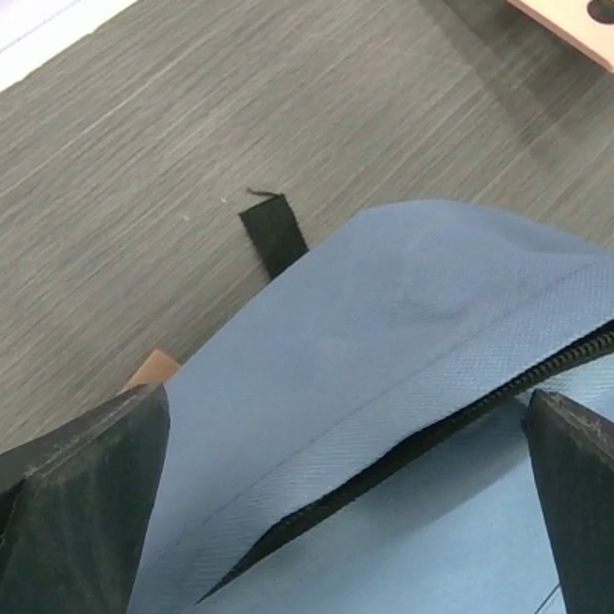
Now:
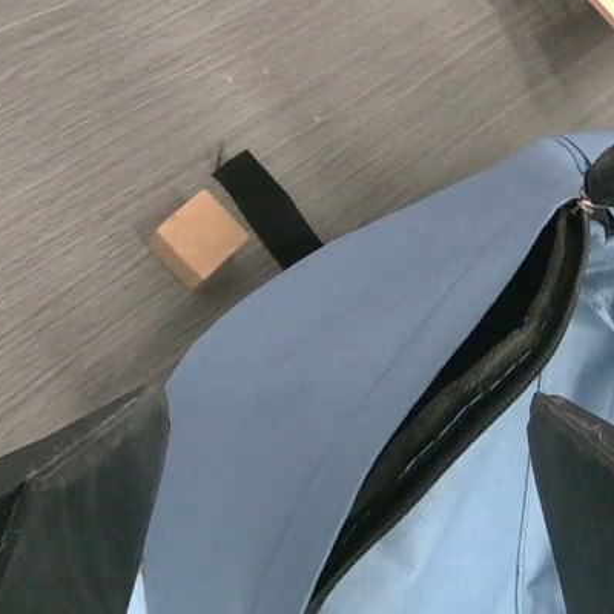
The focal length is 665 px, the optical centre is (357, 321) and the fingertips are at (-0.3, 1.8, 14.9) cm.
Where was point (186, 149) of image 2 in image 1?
[149, 301]
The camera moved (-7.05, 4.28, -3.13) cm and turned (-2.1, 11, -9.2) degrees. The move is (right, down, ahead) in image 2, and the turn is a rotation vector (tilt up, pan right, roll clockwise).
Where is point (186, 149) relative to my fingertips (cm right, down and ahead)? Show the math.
Match in image 1: (149, 301)
Lens distortion: small
Without the rotation = (149, 301) rotated by (2.1, -11, 9.2) degrees = (6, 227)
Shift in x = 6 - 186 = -180 px
Pixels from centre = 6 - 357 = -351 px
Depth = (focal length * move right - pixels from centre * move ahead) / shift = (665 * (-7.05) - (-351) * (-3.13)) / (-180) = (-4688.25 - 1098.63) / (-180) = -5786.88 / (-180) = 32.1 cm
Right of the camera = (x - centre x) * depth / focal length = (186 - 357) * 32.1 / 665 = -8.3 cm
Down from the camera = (y - centre y) * depth / focal length = (149 - 321) * 32.1 / 665 = -8.3 cm
Offset = (right, down, depth) - fingertips = (-8.3, -8.3, 32.1) - (-0.3, 1.8, 14.9) = (-8.0, -10.1, 17.2) cm
If I closed now, would that point be between the fingertips? no
